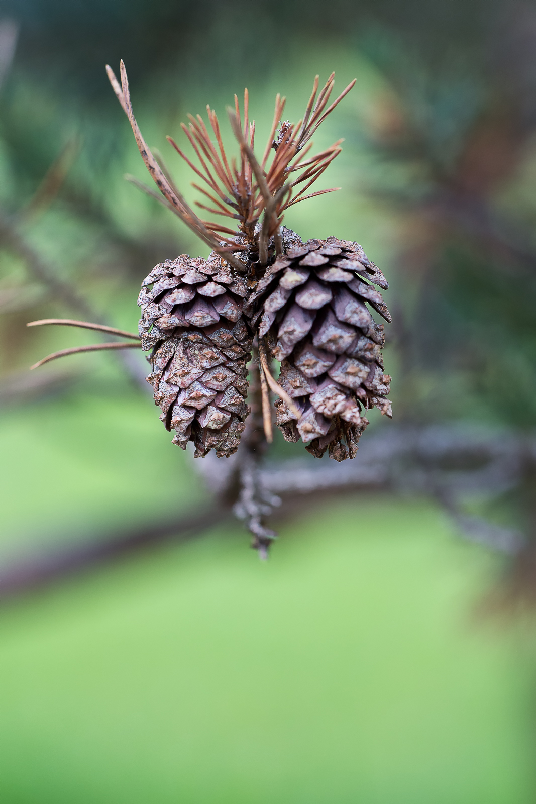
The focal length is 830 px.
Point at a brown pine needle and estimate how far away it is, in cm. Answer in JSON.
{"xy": [84, 325], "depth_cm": 18.4}
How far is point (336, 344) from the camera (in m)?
0.16
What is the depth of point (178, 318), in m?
0.17
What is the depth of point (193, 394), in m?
0.17
